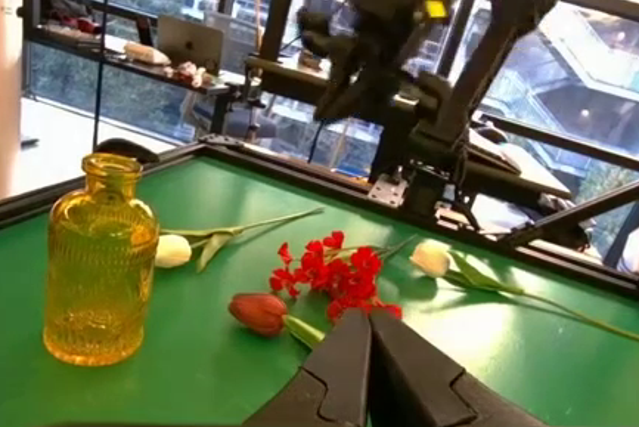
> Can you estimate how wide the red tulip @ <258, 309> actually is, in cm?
The red tulip @ <258, 309> measures 4.0 centimeters across.
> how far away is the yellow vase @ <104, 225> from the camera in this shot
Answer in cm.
The camera is separated from the yellow vase @ <104, 225> by 28.1 centimeters.
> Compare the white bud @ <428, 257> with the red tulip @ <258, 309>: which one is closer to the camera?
Of the two, the white bud @ <428, 257> and the red tulip @ <258, 309>, the one nearest the camera is the red tulip.
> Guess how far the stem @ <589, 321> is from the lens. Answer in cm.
The distance between the lens and the stem @ <589, 321> is 60.6 centimeters.
